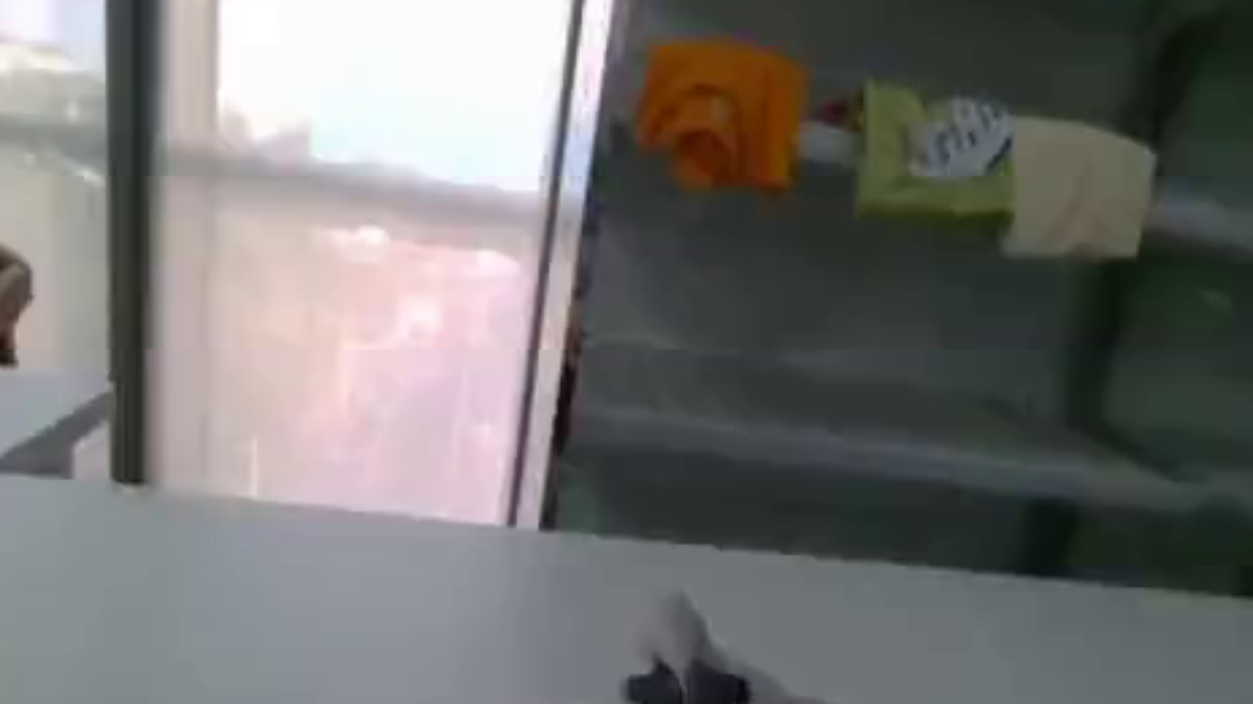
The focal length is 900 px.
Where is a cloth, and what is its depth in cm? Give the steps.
Location: (723, 93)
Opposite edges: (642, 103), (797, 128)
Apparent size = sqrt((797 - 642)^2 + (128 - 103)^2) = 157 px
Real size ≈ 17.4 cm
Distance = focal length * real size / apparent size = 900 * 17.4 / 157 = 99.7 cm
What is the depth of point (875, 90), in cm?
101.3
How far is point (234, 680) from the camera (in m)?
0.34
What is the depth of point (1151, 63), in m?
1.41
